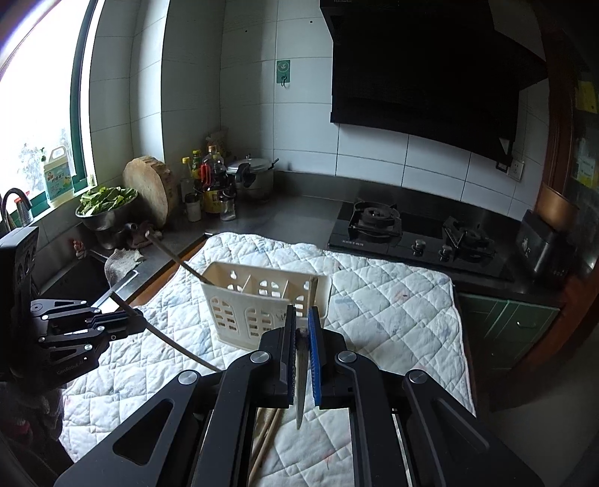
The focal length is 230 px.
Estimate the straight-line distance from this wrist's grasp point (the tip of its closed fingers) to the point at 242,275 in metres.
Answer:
0.261

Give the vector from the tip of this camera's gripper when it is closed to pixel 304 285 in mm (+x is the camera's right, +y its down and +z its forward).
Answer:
(9, 11, 232)

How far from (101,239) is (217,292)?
762 mm

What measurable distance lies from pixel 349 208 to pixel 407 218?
27.8 centimetres

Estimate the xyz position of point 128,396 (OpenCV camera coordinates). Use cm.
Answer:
(-29.8, 24.7, 26.3)

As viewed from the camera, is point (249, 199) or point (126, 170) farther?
point (249, 199)

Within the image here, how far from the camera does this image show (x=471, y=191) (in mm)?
883

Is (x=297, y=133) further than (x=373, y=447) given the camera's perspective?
Yes

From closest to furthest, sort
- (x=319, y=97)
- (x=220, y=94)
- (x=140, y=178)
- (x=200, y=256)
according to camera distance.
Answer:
(x=200, y=256)
(x=140, y=178)
(x=319, y=97)
(x=220, y=94)

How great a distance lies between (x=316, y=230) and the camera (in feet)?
2.763

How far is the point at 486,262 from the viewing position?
674 millimetres

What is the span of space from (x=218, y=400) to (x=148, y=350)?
1.397ft

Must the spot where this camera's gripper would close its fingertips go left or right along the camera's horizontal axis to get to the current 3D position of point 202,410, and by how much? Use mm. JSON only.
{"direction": "left", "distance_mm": 35}

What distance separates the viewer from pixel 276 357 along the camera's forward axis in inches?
3.27

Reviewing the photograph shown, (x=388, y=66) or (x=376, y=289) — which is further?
(x=388, y=66)

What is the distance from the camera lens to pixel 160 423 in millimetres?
49

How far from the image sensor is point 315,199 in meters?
1.126

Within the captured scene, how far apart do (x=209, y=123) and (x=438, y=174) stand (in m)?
1.189

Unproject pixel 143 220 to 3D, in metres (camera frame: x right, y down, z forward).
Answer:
(-0.654, -0.149, 0.812)

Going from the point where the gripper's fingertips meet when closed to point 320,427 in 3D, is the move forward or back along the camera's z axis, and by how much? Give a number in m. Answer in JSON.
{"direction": "forward", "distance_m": 0.140}

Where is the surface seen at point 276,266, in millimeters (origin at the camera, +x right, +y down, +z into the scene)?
(-58, 30, 605)

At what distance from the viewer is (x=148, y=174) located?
67.9cm

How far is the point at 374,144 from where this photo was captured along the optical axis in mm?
950

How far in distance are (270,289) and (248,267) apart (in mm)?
53

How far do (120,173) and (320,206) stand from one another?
3.292 feet

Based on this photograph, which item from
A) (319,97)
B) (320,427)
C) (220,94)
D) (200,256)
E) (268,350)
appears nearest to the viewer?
(268,350)

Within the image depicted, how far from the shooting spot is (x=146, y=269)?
60.6 centimetres
